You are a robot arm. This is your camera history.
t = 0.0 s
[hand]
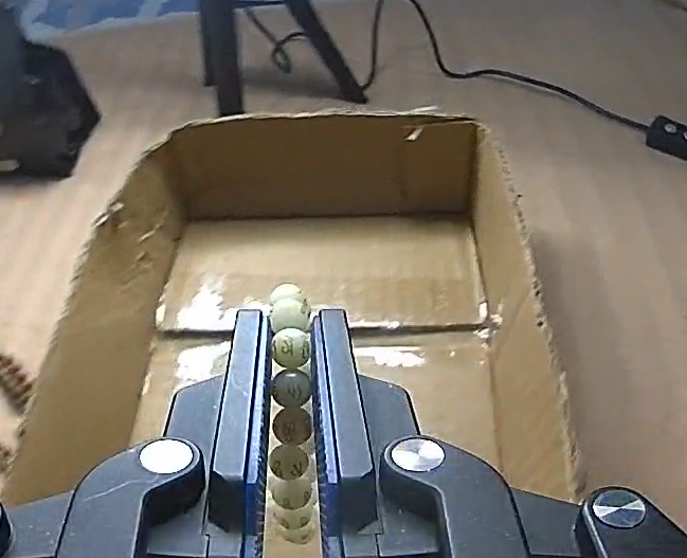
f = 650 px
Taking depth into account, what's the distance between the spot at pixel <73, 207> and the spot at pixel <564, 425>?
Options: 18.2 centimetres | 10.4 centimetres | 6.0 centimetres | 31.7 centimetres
31.7 centimetres
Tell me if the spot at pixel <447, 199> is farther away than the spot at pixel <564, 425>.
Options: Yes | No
Yes
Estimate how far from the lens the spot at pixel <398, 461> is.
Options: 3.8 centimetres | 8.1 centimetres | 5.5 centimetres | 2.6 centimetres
8.1 centimetres
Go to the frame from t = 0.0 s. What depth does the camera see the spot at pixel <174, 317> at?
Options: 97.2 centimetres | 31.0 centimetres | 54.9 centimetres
31.0 centimetres
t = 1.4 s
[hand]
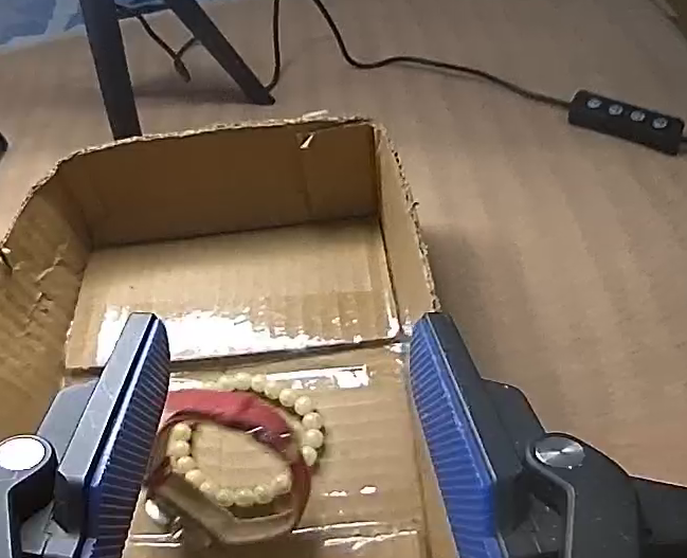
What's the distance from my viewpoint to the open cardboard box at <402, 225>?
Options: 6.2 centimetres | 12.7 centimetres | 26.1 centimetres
26.1 centimetres
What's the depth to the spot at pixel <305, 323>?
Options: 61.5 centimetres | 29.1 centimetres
29.1 centimetres
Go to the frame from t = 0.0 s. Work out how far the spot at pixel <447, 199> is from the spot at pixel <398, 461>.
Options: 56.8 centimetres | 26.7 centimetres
26.7 centimetres
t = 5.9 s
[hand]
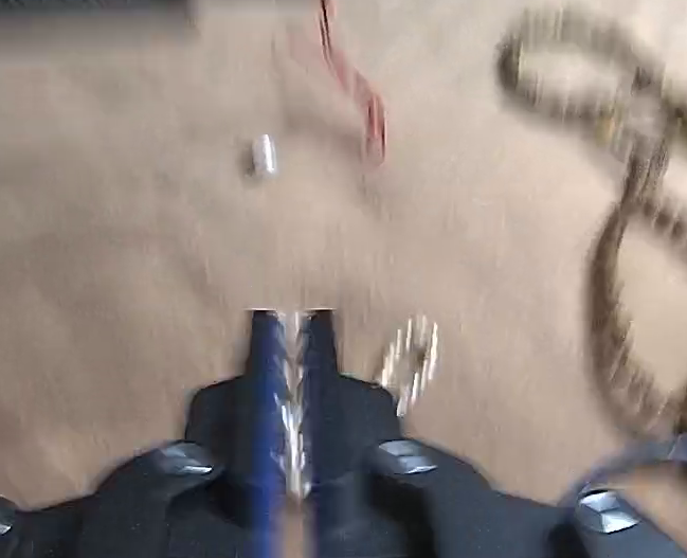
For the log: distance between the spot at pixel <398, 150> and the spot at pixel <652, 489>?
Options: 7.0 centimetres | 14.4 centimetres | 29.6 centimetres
14.4 centimetres
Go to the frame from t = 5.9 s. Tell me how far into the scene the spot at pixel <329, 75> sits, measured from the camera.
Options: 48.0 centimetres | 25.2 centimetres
25.2 centimetres
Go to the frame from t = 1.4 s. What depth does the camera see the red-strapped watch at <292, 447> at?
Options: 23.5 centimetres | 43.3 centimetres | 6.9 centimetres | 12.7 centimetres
23.5 centimetres
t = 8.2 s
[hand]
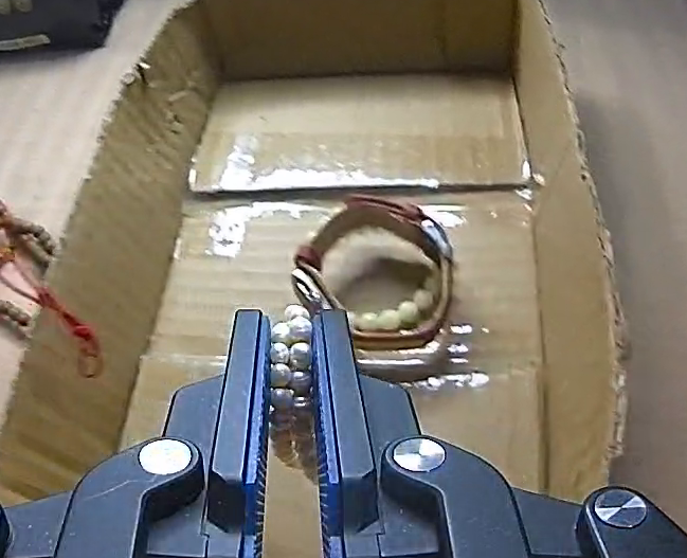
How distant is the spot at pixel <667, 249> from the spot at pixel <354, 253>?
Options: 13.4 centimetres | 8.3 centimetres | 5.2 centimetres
13.4 centimetres
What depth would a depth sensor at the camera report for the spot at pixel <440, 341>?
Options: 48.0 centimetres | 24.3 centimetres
24.3 centimetres
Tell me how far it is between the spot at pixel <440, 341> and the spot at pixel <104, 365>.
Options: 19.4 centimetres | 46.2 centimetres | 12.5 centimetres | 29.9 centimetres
12.5 centimetres
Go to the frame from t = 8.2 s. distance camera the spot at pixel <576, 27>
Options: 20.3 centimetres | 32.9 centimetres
32.9 centimetres
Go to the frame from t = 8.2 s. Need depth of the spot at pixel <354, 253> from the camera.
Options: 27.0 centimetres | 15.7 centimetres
27.0 centimetres
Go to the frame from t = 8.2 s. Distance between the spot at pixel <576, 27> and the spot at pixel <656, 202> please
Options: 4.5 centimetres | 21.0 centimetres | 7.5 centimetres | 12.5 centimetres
12.5 centimetres
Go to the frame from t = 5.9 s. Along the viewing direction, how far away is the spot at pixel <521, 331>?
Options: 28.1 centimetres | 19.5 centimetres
19.5 centimetres
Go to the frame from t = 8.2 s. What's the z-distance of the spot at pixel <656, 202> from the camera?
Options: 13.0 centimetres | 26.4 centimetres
26.4 centimetres
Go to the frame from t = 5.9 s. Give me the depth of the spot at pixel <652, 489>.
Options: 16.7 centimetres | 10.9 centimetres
16.7 centimetres
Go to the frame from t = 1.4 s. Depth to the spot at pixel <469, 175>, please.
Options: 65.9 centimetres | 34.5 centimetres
34.5 centimetres
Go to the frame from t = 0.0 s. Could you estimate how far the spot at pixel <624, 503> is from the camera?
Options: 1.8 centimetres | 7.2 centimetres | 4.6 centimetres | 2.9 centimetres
7.2 centimetres
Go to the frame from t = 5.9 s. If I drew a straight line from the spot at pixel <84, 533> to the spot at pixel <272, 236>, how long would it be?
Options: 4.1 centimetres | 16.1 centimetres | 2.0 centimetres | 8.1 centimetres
16.1 centimetres
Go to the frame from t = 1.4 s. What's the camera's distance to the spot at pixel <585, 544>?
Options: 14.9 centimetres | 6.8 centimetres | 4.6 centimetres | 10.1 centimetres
6.8 centimetres
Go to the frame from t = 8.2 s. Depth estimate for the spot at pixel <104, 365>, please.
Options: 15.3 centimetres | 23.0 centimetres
23.0 centimetres
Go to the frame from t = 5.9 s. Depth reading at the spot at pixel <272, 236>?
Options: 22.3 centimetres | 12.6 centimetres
22.3 centimetres
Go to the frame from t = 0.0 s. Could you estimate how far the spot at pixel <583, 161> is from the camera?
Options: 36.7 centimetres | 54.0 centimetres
36.7 centimetres
